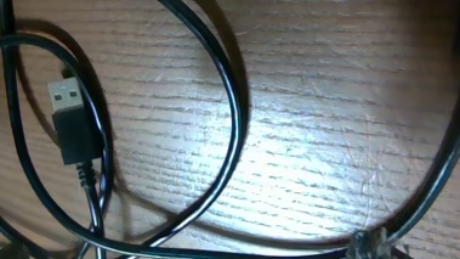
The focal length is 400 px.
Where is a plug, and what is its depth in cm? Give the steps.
Position in the image: (80, 141)
Edge pixels: (64, 79), (85, 162)
Span in pixels = √((85 − 64)² + (162 − 79)²) = 86 px
Actual span ≈ 3.4 cm
Distance from the camera = focal length × actual span ÷ span in pixels = 400 × 3.4 ÷ 86 = 15.8 cm
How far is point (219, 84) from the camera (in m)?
0.133
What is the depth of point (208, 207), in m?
0.152
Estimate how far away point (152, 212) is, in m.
0.166
